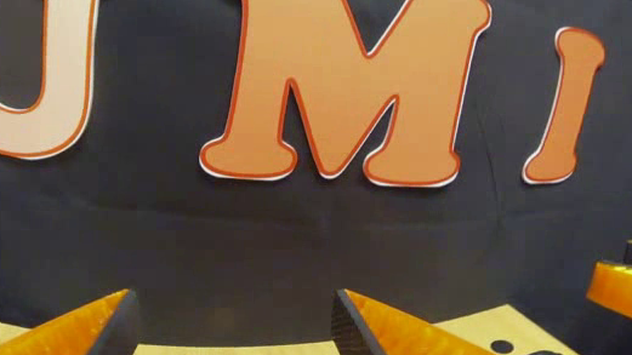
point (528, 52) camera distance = 478 millimetres
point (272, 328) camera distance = 613 millimetres
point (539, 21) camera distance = 473 millimetres
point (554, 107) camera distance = 520 millimetres
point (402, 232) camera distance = 559 millimetres
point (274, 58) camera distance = 425 millimetres
